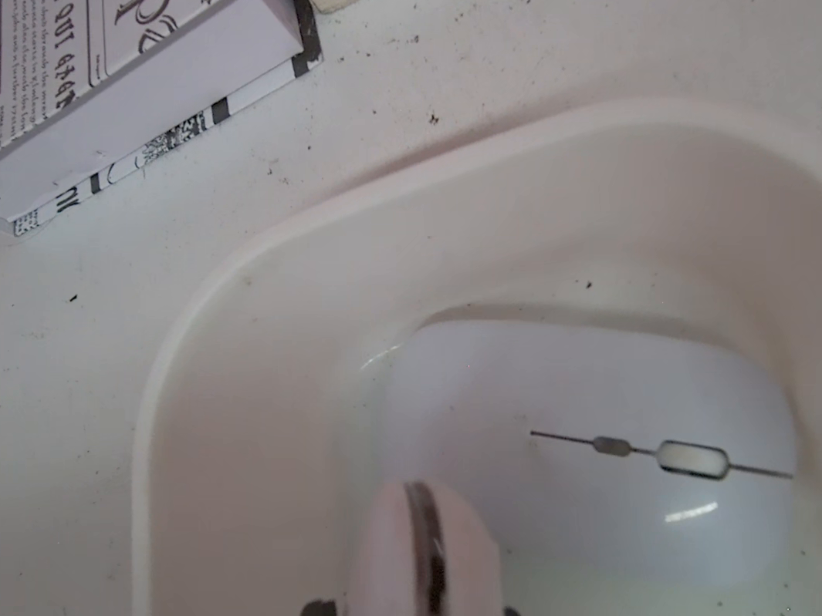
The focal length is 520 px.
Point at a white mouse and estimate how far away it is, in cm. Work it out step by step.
Position in the image: (612, 444)
Opposite edges: (381, 421), (793, 475)
Span in the image = √((793 - 381)² + (475 - 421)²) = 416 px
Real span ≈ 10.7 cm
Distance from the camera = focal length · real span / span in the image = 520 · 10.7 / 416 = 13.4 cm
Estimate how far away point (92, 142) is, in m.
0.221
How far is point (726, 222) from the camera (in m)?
0.116
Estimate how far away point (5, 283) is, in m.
0.258
